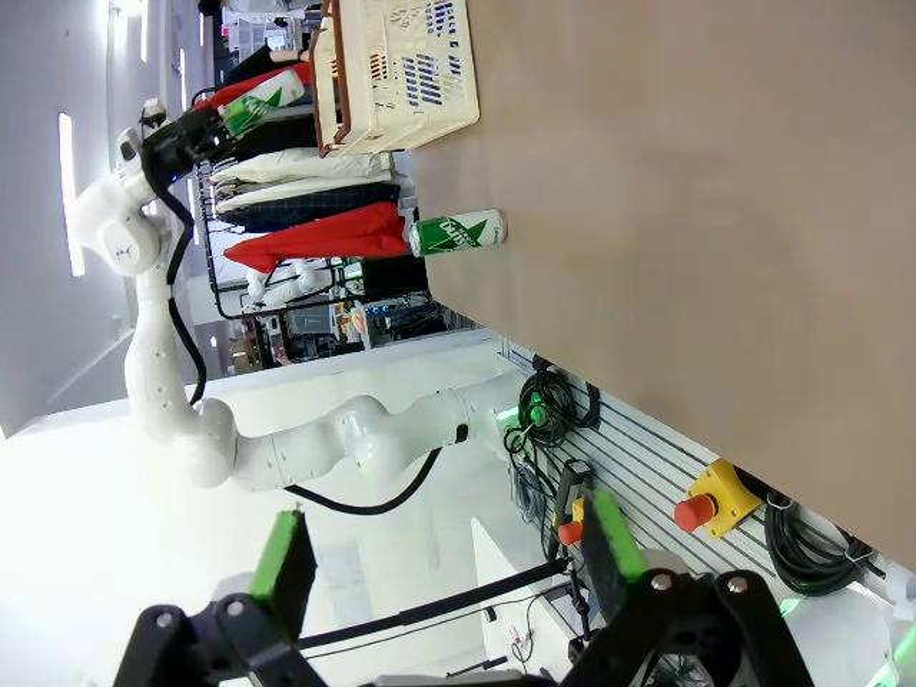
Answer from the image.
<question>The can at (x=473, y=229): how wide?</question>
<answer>49 mm.</answer>
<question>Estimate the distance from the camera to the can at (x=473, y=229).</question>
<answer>709 mm.</answer>
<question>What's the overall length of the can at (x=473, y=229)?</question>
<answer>140 mm.</answer>
